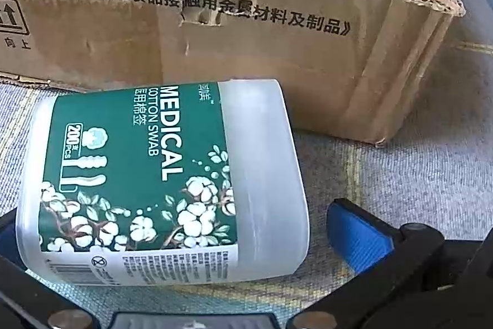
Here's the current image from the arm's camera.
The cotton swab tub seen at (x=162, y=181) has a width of 7.5 cm.
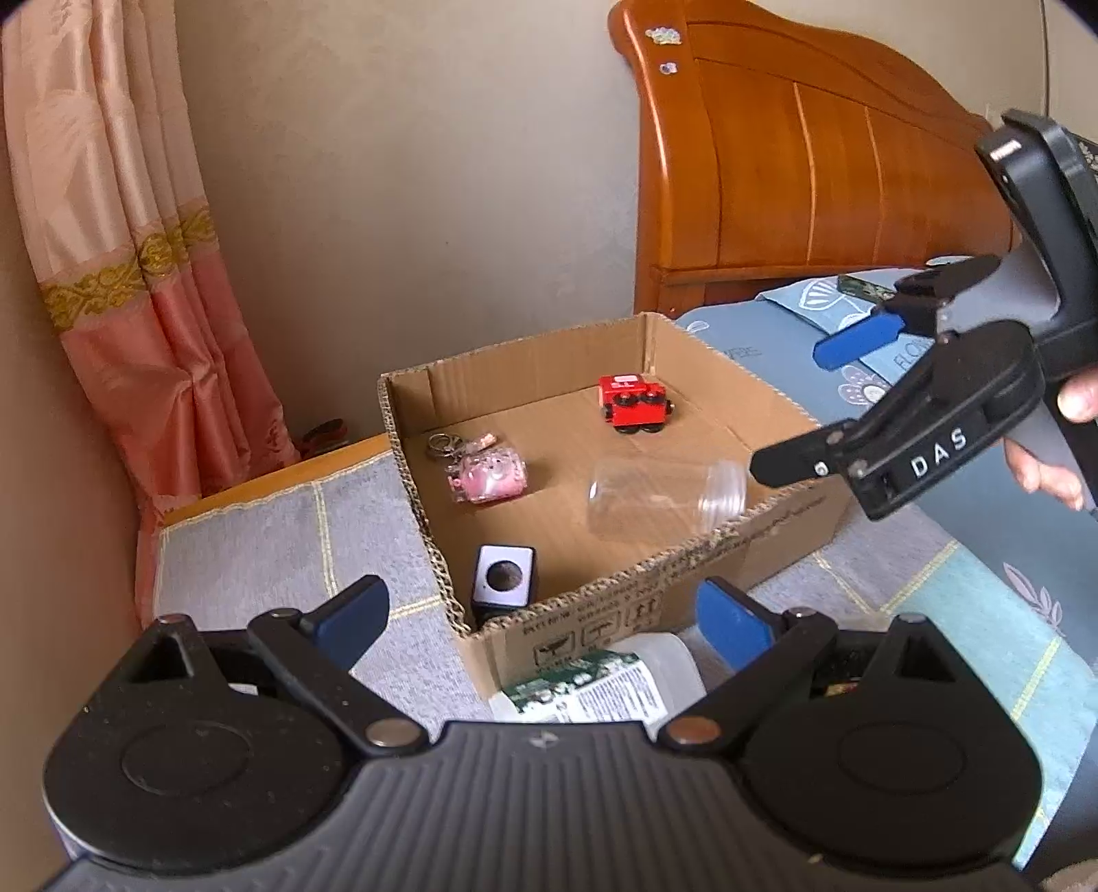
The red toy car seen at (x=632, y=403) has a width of 5.5 cm.
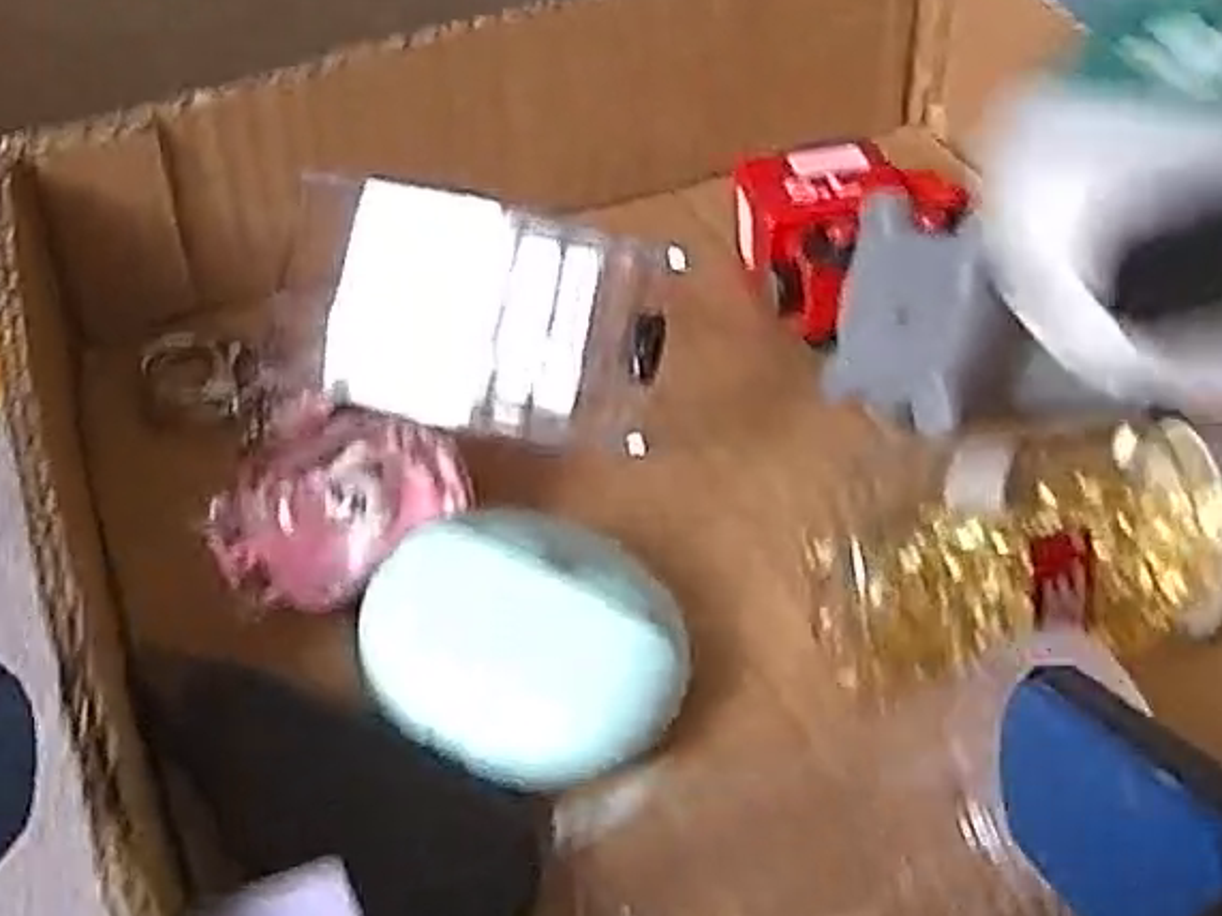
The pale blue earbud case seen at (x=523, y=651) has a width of 6.0 cm.
